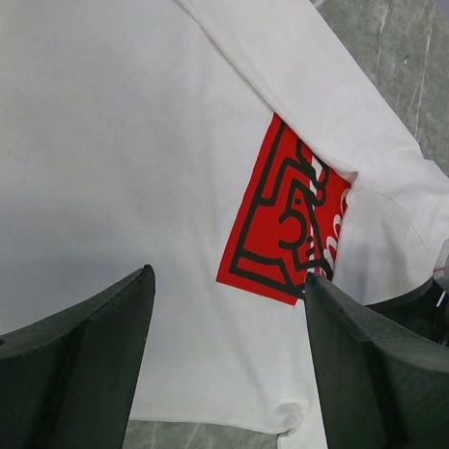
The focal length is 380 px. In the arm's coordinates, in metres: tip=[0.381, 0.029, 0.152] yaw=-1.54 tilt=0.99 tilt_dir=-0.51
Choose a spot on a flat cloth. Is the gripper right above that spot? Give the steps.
Flat cloth: at (81, 145)
Spot straight below the gripper: (111, 244)
Offset right in the image ≈ -0.019 m
Offset up in the image ≈ 0.066 m
Image right, in the arm's axes = (cos(yaw), sin(yaw)) = (cos(-1.54), sin(-1.54)) = (0.031, -1.000)
Image up, in the arm's axes = (-sin(yaw), cos(yaw)) = (1.000, 0.031)
Move = offset right · image right + offset up · image up = -0.019 · (0.031, -1.000) + 0.066 · (1.000, 0.031) = (0.065, 0.021) m
Goal = tip + move = (0.381, 0.029) + (0.065, 0.021) = (0.446, 0.050) m
Distance to move = √(0.065² + 0.021²) = 0.068 m
Lined up (within 0.02 m)? 0.068 ≥ 0.02, so no
